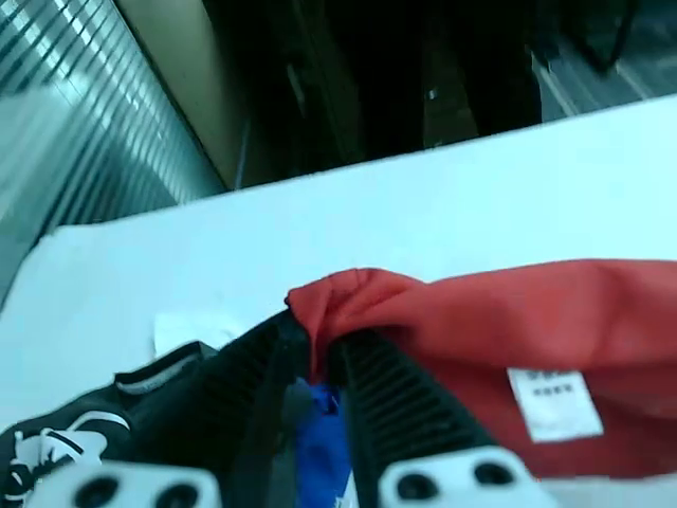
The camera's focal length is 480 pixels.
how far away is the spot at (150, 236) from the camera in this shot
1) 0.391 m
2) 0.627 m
2) 0.627 m
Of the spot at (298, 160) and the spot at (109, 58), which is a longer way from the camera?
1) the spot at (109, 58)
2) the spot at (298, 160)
2) the spot at (298, 160)
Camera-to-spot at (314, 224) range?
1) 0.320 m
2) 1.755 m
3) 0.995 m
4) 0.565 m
4) 0.565 m
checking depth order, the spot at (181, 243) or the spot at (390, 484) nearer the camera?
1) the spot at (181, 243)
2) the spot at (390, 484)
2) the spot at (390, 484)
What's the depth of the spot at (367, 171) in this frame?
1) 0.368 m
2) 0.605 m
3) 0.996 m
2) 0.605 m
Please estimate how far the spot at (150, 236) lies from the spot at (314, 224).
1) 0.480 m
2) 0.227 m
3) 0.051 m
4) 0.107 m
2) 0.227 m
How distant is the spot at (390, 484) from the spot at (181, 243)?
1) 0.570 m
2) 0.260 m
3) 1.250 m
1) 0.570 m
